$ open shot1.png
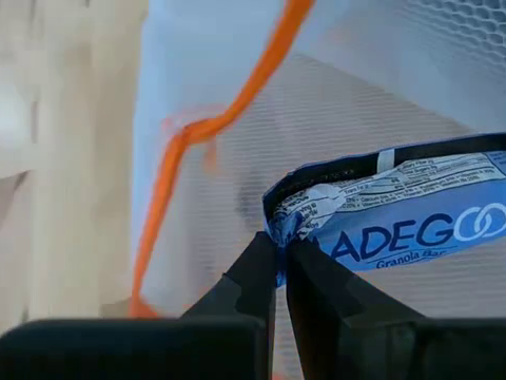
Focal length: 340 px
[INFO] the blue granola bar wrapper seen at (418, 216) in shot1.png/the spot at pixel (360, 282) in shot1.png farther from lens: the blue granola bar wrapper seen at (418, 216) in shot1.png
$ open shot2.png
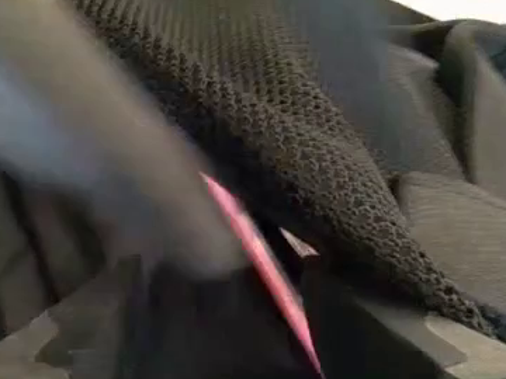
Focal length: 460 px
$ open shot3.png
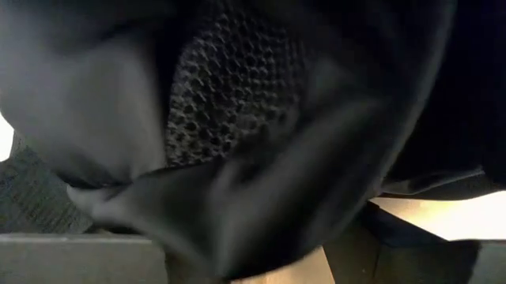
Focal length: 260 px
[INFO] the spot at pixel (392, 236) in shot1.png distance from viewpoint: 0.105 m
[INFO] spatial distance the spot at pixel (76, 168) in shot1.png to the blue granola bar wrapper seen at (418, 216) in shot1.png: 0.210 m
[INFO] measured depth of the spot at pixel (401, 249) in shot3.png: 0.050 m
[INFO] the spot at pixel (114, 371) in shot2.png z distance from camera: 0.072 m
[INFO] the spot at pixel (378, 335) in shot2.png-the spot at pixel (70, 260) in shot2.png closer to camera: the spot at pixel (378, 335) in shot2.png
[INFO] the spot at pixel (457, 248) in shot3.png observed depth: 0.037 m
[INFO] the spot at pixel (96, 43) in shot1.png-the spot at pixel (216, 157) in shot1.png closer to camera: the spot at pixel (216, 157) in shot1.png
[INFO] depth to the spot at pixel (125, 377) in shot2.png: 0.082 m
